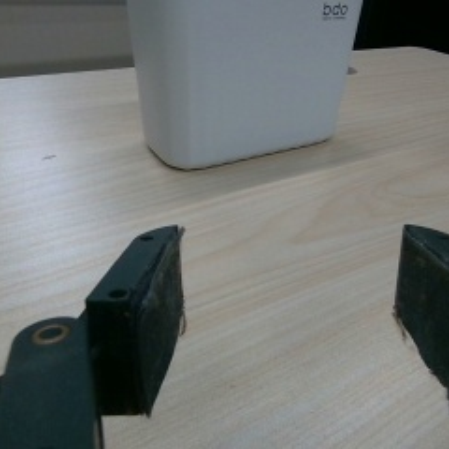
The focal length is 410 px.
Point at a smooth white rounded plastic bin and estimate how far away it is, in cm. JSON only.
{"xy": [242, 60], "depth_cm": 23.5}
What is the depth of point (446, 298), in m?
0.080
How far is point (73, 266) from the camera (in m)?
0.184
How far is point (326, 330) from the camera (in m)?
0.164
